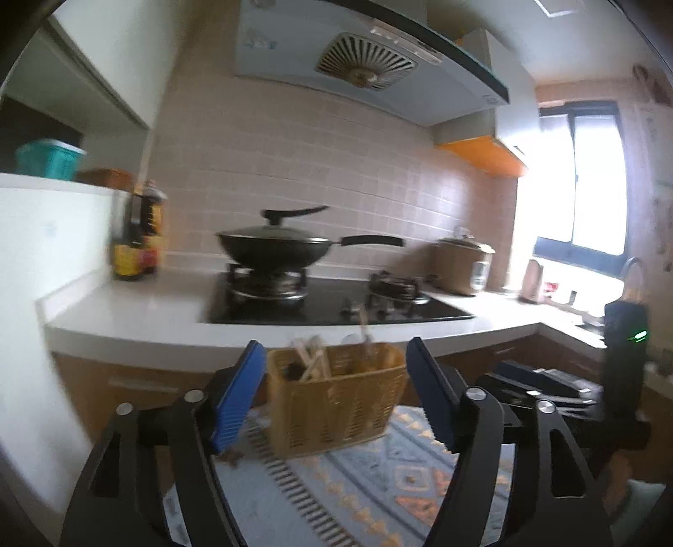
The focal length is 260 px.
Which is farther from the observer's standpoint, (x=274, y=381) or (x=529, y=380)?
(x=274, y=381)

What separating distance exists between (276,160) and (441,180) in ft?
2.628

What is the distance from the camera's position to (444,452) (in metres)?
0.316

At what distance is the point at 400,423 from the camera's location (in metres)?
0.385

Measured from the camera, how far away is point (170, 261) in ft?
2.575

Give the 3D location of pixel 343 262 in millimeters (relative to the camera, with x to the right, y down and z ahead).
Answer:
(27, -68, 1058)

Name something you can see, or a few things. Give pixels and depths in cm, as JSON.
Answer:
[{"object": "tan woven utensil basket", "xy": [337, 404], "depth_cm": 29.0}]

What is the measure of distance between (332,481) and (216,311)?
379 millimetres

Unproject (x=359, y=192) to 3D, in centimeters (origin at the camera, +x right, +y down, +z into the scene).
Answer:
(9.6, -35.3, 101.5)

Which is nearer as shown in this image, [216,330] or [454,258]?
[216,330]

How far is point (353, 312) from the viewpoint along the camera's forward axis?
0.596 meters

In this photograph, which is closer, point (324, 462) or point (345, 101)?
point (324, 462)

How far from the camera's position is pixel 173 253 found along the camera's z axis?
792 mm

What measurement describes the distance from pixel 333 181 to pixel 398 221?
13.77 inches

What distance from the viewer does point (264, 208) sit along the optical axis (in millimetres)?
890

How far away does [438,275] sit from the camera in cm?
111.7

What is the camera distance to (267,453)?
29.1 centimetres

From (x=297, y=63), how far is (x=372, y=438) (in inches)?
42.64
